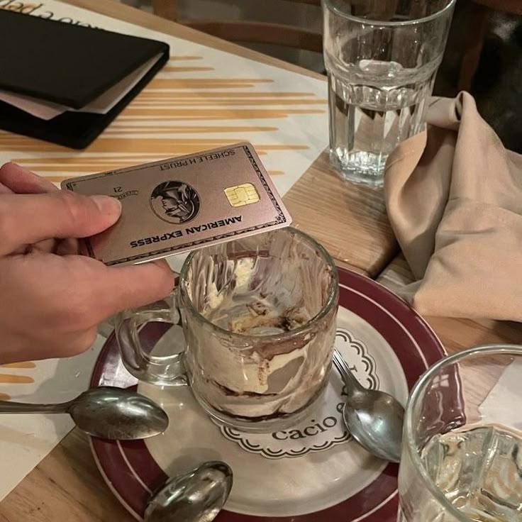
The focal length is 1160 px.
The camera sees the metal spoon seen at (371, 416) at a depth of 50 centimetres.
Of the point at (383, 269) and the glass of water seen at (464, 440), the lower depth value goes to the glass of water seen at (464, 440).
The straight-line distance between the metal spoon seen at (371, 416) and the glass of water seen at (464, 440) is 5 centimetres.
